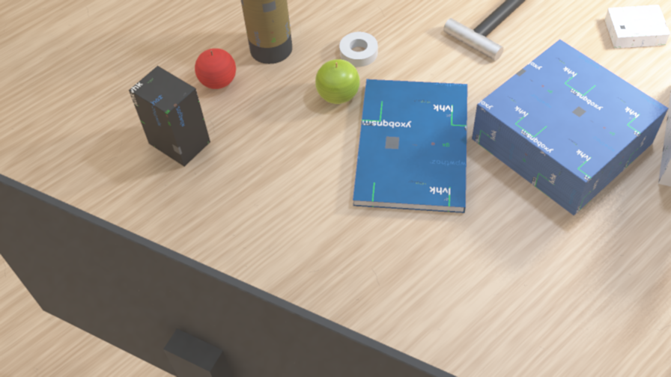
measured depth of the box @ (x=636, y=26) = 1.39 m.
measured depth of the book @ (x=413, y=146) = 1.27 m.
measured depth of point (x=624, y=195) = 1.22 m.
measured depth of the hammer @ (x=483, y=30) = 1.40 m.
